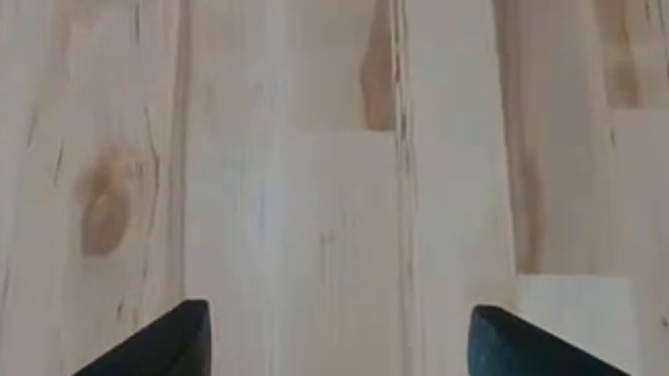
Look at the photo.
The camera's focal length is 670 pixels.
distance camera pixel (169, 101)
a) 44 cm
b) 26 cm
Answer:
b) 26 cm
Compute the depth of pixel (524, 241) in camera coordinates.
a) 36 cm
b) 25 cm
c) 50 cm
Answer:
b) 25 cm
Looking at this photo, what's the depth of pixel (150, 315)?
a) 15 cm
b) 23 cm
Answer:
b) 23 cm
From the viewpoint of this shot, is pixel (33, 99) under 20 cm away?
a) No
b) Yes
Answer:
a) No
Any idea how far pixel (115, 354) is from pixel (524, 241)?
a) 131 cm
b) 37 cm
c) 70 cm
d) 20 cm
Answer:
d) 20 cm
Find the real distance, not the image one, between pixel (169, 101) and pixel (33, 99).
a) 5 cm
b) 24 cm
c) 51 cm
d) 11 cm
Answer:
a) 5 cm
